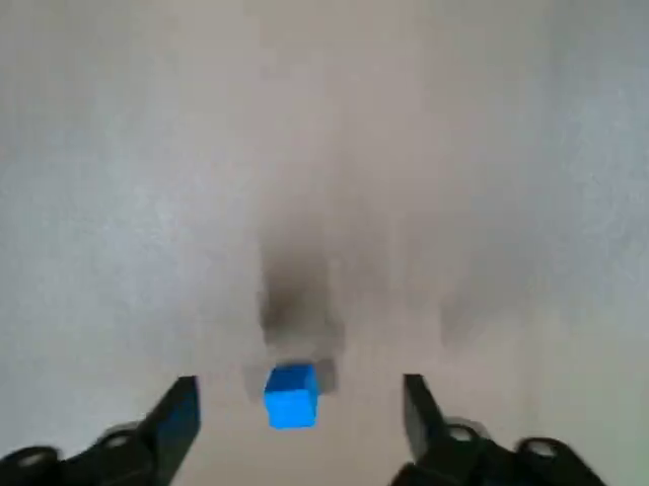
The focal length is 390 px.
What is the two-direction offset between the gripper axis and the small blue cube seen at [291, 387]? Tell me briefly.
0.2 inches left and 0.3 inches down, then it's aligned.
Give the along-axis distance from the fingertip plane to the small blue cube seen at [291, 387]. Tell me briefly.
0.4 inches in the pointing direction.
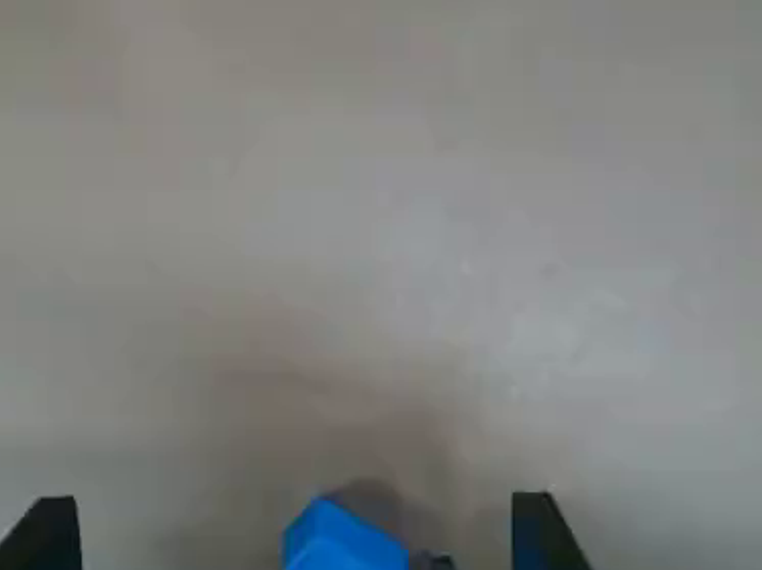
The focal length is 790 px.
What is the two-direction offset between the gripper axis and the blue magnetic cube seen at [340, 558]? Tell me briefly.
0.3 inches right and 2.4 inches down, then it's aligned.
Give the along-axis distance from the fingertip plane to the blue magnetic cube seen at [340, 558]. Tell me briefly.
3.3 inches in the pointing direction.
